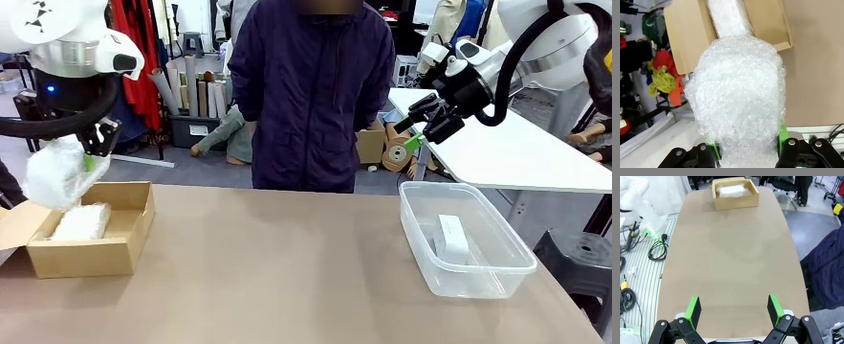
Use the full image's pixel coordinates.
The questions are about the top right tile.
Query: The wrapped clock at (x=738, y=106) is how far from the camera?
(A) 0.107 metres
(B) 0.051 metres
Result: (A)
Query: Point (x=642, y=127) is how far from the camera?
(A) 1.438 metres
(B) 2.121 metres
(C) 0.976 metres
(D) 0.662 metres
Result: (B)
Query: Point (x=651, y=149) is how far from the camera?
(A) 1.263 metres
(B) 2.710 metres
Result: (A)
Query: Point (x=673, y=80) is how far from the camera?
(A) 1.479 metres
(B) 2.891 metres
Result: (A)
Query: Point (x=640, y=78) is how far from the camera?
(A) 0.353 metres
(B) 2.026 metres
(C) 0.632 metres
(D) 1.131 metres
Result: (B)
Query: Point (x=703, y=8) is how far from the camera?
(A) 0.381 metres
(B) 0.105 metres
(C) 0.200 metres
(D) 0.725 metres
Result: (A)
